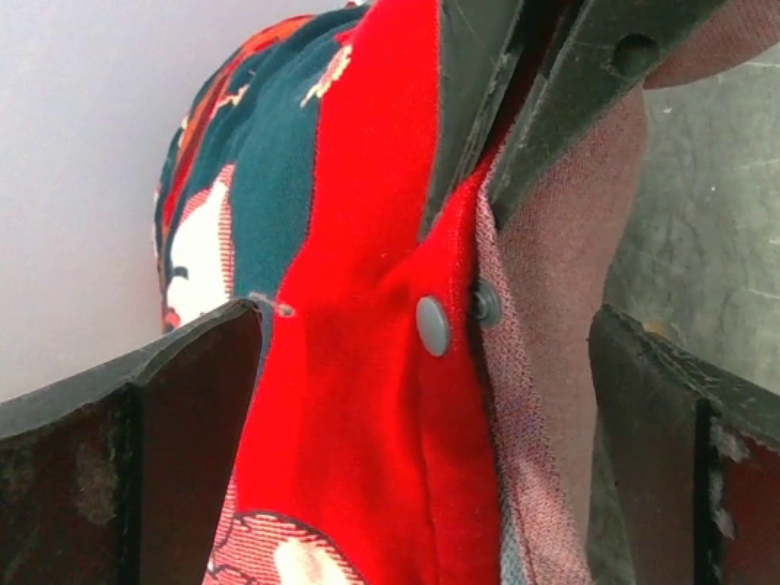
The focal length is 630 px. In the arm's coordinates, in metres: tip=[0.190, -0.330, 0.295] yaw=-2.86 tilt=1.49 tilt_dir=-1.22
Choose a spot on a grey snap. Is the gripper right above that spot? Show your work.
Grey snap: at (431, 326)
Spot straight below the gripper: (422, 312)
Offset right in the image ~ 0.001 m
Offset up in the image ~ -0.003 m
Image right, in the arm's axes = (cos(yaw), sin(yaw)) = (cos(-2.86), sin(-2.86)) = (-0.961, -0.278)
Image up, in the arm's axes = (-sin(yaw), cos(yaw)) = (0.278, -0.961)
Move = offset right * image right + offset up * image up = 0.001 * (-0.961, -0.278) + (-0.003) * (0.278, -0.961) = (-0.002, 0.003) m
Target = tip + move = (0.190, -0.330) + (-0.002, 0.003) = (0.188, -0.327) m
Length of the move = sqrt((-0.002)**2 + 0.003**2) = 0.004 m
Lined up (within 0.02 m)? 0.004 < 0.02, so yes
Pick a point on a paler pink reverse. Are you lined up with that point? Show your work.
Paler pink reverse: at (561, 280)
Spot straight below the gripper: (422, 312)
Offset right in the image ~ 0.022 m
Offset up in the image ~ 0.015 m
Image right, in the arm's axes = (cos(yaw), sin(yaw)) = (cos(-2.86), sin(-2.86)) = (-0.961, -0.278)
Image up, in the arm's axes = (-sin(yaw), cos(yaw)) = (0.278, -0.961)
Move = offset right * image right + offset up * image up = 0.022 * (-0.961, -0.278) + 0.015 * (0.278, -0.961) = (-0.017, -0.021) m
Target = tip + move = (0.190, -0.330) + (-0.017, -0.021) = (0.173, -0.351) m
Length of the move = sqrt((-0.017)**2 + (-0.021)**2) = 0.027 m
Lined up (within 0.02 m)? 0.027 >= 0.02, so no
